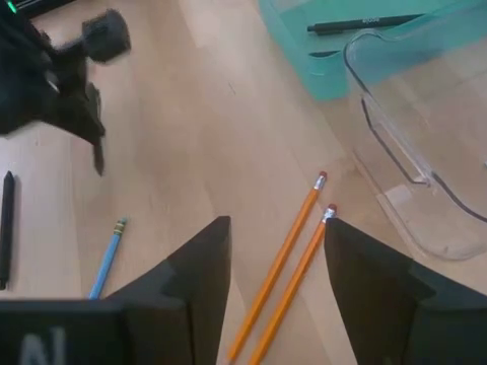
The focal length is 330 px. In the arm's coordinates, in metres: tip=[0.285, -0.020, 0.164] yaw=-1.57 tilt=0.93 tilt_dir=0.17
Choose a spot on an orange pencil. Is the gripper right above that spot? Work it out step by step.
Orange pencil: pixel (310, 199)
Going straight down, the gripper lands at: (314, 320)
Error right in the picture: about 0.007 m
Error up in the picture: about 0.101 m
Picture right, in the arm's axes = (cos(yaw), sin(yaw)) = (cos(-1.57), sin(-1.57)) = (0.001, -1.000)
Picture up, in the arm's axes = (-sin(yaw), cos(yaw)) = (1.000, 0.001)
Move = error right * picture right + error up * picture up = 0.007 * (0.001, -1.000) + 0.101 * (1.000, 0.001) = (0.101, -0.007) m
New position = tip + move = (0.285, -0.020) + (0.101, -0.007) = (0.386, -0.027) m
Length of the move = sqrt(0.101^2 + (-0.007)^2) = 0.101 m
Lined up (within 0.02 m)? 0.101 >= 0.02, so no
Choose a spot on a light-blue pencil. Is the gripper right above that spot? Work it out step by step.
Light-blue pencil: pixel (108, 258)
Going straight down, the gripper lands at: (314, 320)
Error right in the picture: about -0.185 m
Error up in the picture: about 0.060 m
Picture right, in the arm's axes = (cos(yaw), sin(yaw)) = (cos(-1.57), sin(-1.57)) = (0.001, -1.000)
Picture up, in the arm's axes = (-sin(yaw), cos(yaw)) = (1.000, 0.001)
Move = error right * picture right + error up * picture up = -0.185 * (0.001, -1.000) + 0.060 * (1.000, 0.001) = (0.060, 0.185) m
New position = tip + move = (0.285, -0.020) + (0.060, 0.185) = (0.345, 0.165) m
Length of the move = sqrt(0.060^2 + 0.185^2) = 0.194 m
Lined up (within 0.02 m)? 0.194 >= 0.02, so no
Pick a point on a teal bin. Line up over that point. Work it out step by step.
Teal bin: pixel (295, 41)
Going straight down, the gripper lands at: (314, 320)
Error right in the picture: about 0.011 m (as if seen from straight overhead; perspective puts the point's pixel left of the landing spot)
Error up in the picture: about 0.254 m
Picture right, in the arm's axes = (cos(yaw), sin(yaw)) = (cos(-1.57), sin(-1.57)) = (0.001, -1.000)
Picture up, in the arm's axes = (-sin(yaw), cos(yaw)) = (1.000, 0.001)
Move = error right * picture right + error up * picture up = 0.011 * (0.001, -1.000) + 0.254 * (1.000, 0.001) = (0.254, -0.011) m
New position = tip + move = (0.285, -0.020) + (0.254, -0.011) = (0.539, -0.031) m
Length of the move = sqrt(0.254^2 + (-0.011)^2) = 0.254 m
Lined up before moving (within 0.02 m)? 0.254 >= 0.02, so no
